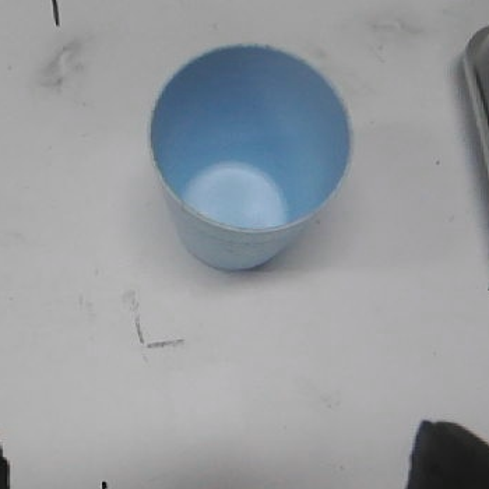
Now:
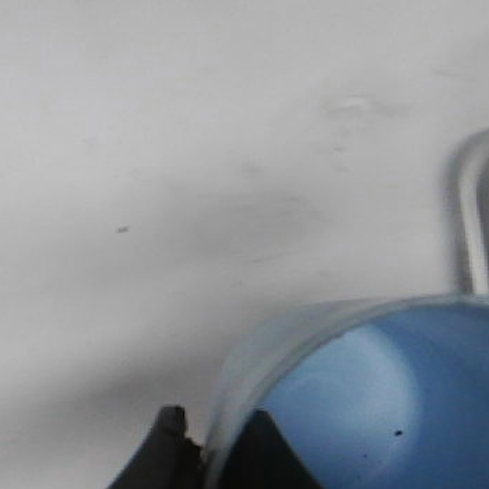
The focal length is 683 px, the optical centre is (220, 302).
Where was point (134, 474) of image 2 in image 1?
on the gripper
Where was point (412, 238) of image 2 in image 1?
[428, 108]
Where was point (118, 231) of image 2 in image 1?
hidden
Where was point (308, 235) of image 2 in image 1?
[356, 98]
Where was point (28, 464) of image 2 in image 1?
[149, 222]
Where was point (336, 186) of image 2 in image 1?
[376, 71]
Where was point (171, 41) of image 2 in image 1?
out of view
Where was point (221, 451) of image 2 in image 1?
on the gripper
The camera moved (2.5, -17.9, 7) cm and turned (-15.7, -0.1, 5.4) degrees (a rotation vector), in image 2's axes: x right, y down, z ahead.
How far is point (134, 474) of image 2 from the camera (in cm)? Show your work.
Same point in image 1: it moves with the camera, so can't triangulate
Depth by eye ≈ 9.9 cm
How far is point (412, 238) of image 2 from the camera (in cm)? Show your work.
Same point in image 1: (428, 108)
Lens distortion: small
Corrected for the turn = (428, 108) rotated by (15.7, 0.1, -5.4) degrees = (426, -140)
Parallax in y = -140 - 238 = -378 px
Pixels from centre = -140 - 302 = -442 px
Depth = (focal length × move down - pixels from centre × move ahead) / parallax = (683 × (-17.9) - (-442) × 7) / (-378) = (-12225.7 - (-3094)) / (-378) = -9131.7 / (-378) = 24.2 cm
